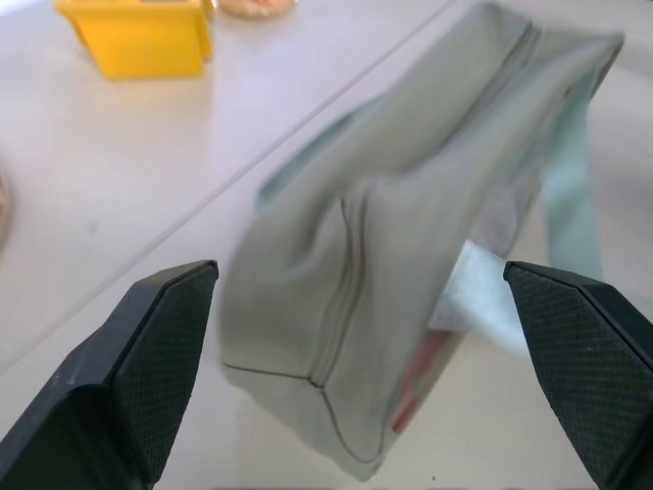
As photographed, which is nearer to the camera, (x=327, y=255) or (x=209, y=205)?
(x=327, y=255)

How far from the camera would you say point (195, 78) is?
0.40m

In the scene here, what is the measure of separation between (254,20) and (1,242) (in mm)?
357

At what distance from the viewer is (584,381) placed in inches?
2.83

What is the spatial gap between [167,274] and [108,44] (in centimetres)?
36.4

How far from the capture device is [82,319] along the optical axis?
247 mm

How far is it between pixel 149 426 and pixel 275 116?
0.34 metres

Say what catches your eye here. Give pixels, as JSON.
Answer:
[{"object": "green pouch", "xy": [408, 265]}]

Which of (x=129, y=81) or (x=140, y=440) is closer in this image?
(x=140, y=440)

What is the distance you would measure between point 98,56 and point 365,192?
1.154 ft

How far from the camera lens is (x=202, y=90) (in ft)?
1.27

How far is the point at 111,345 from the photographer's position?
6.3cm

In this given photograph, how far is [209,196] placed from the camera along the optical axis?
311 mm

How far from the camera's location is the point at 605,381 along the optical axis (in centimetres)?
6.7

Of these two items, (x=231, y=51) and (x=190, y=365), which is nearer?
(x=190, y=365)

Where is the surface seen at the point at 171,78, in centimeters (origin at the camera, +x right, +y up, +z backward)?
(-15.3, 16.7, -39.5)

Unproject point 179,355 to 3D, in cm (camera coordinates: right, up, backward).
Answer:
(-2.8, -2.1, -7.7)

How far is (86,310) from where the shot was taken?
0.820 ft
